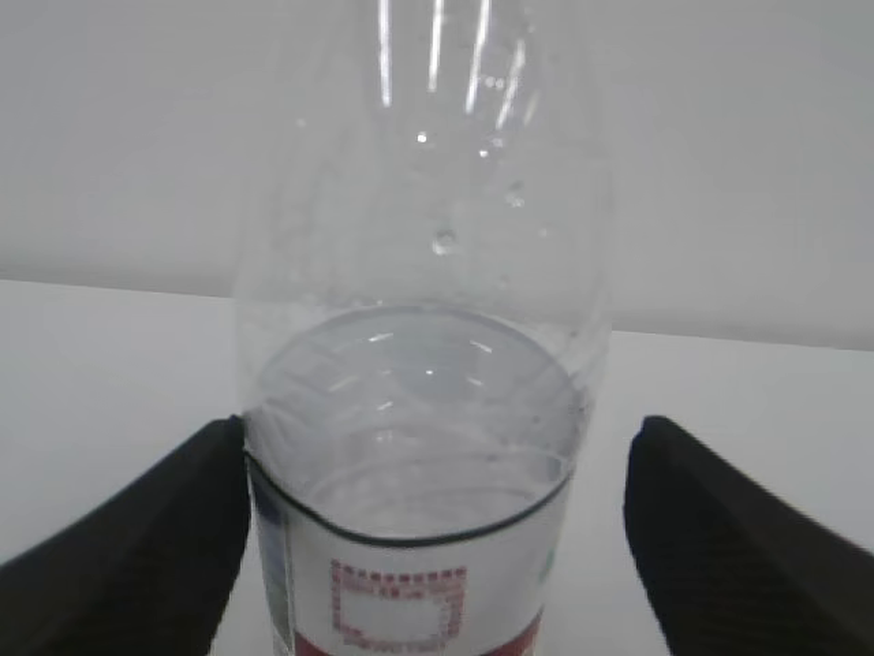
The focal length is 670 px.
Q: Would the gripper still be short of the slippery bottle at (418,410) after advancing 80 millimetres in the direction it points?
[a] Yes [b] No
A: [a]
Q: Could you tell me how far to the left or right the slippery bottle at (418,410) is from the fingers?
A: left: 4 millimetres
